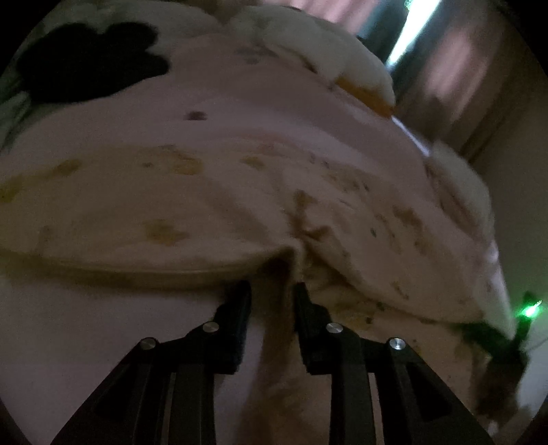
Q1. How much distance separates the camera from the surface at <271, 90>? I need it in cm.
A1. Roughly 36.9 cm.

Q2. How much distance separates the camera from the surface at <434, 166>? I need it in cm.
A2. Roughly 40.9 cm.

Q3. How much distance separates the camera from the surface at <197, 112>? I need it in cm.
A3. Roughly 24.0 cm.

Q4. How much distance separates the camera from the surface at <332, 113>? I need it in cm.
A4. Roughly 38.9 cm.

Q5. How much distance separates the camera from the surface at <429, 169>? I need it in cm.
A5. Roughly 42.2 cm.

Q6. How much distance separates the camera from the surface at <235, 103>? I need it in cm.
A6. Roughly 30.3 cm.

